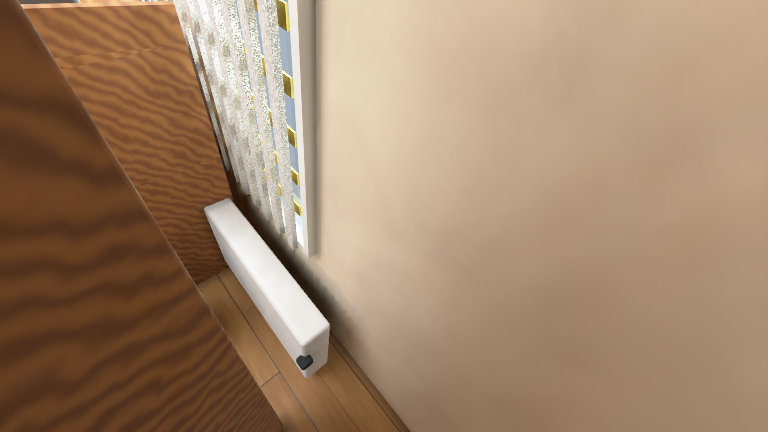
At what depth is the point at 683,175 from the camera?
28.6 cm

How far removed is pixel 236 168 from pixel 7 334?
1234 mm

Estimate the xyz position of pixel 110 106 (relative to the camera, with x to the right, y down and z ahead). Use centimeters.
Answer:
(-80.0, -32.0, 85.5)

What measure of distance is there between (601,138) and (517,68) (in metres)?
0.12

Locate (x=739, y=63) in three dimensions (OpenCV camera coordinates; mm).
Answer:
(284, -122, 233)

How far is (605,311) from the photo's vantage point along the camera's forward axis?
1.323ft

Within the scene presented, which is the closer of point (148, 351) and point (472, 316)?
point (148, 351)

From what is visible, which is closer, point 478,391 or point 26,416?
point 26,416

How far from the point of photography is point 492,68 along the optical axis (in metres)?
0.37

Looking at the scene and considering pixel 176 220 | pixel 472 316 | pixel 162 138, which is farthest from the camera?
pixel 176 220

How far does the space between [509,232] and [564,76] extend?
8.95 inches

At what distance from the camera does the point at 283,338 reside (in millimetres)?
1239

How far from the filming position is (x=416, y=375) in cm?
97.1

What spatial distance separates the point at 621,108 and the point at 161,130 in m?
1.22

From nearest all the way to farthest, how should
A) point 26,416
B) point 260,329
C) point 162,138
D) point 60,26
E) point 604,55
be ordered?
point 26,416 < point 604,55 < point 60,26 < point 162,138 < point 260,329

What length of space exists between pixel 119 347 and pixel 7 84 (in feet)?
0.76

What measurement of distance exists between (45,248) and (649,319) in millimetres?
589

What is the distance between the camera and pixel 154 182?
107.7 centimetres

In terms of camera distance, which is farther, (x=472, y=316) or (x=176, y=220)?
(x=176, y=220)

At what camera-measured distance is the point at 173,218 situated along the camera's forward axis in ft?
4.01

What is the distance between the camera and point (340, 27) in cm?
53.2

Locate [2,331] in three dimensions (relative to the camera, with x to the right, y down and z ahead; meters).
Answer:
(-0.234, 0.071, 0.179)

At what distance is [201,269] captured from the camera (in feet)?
4.97
